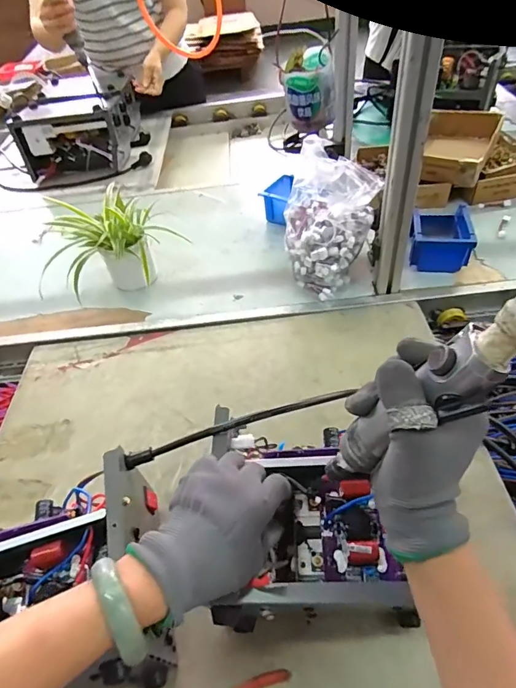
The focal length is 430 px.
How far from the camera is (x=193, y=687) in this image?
1.410 feet

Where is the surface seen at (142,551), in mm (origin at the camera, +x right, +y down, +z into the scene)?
(-85, 154, 321)

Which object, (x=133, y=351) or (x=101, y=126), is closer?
(x=133, y=351)

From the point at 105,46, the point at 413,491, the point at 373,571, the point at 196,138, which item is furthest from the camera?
the point at 196,138

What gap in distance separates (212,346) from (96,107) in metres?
0.801

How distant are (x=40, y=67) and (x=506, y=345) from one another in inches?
91.95

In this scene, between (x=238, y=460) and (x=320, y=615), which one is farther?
(x=320, y=615)

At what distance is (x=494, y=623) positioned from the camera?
0.854 ft

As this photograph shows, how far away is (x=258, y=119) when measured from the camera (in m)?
1.529

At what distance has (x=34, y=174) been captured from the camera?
125.8 centimetres

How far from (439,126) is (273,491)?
1.003m

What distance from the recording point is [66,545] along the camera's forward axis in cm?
39.6

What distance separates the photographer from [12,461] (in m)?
0.638

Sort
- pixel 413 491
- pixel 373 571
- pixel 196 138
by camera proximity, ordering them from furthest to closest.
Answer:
1. pixel 196 138
2. pixel 373 571
3. pixel 413 491

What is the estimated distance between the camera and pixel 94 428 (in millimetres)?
656

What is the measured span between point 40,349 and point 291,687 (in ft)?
2.128

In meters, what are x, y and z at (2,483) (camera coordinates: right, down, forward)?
(-0.362, 0.197, 0.613)

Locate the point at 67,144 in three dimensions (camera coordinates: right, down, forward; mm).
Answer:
(-532, -558, 1209)

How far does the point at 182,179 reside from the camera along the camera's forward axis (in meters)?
1.338

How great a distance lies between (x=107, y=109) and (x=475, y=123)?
0.917 m

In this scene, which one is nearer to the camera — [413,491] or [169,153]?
[413,491]

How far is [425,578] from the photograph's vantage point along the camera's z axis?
28.5 cm

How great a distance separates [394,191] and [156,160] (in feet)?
2.901
